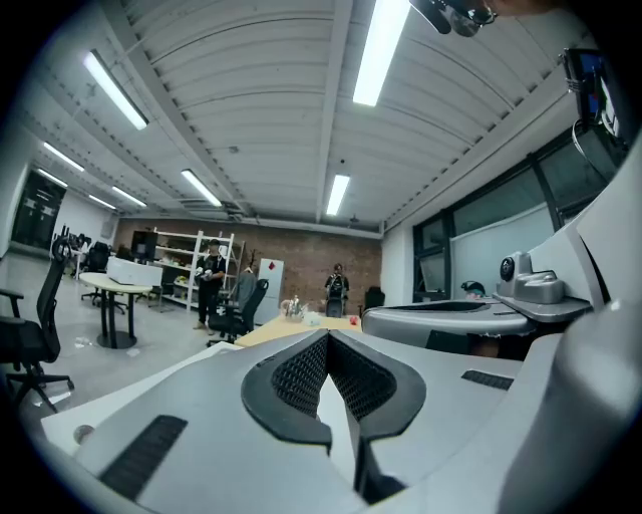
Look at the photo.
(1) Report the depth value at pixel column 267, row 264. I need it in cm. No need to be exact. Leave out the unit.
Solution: 325
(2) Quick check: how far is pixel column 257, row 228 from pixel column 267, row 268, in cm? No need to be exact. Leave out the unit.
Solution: 141
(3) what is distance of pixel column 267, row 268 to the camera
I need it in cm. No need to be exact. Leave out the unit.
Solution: 323
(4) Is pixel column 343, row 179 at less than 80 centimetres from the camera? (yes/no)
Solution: no
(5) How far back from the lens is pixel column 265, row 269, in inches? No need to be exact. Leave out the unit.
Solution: 127
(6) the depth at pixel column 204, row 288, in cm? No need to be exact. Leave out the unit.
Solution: 226
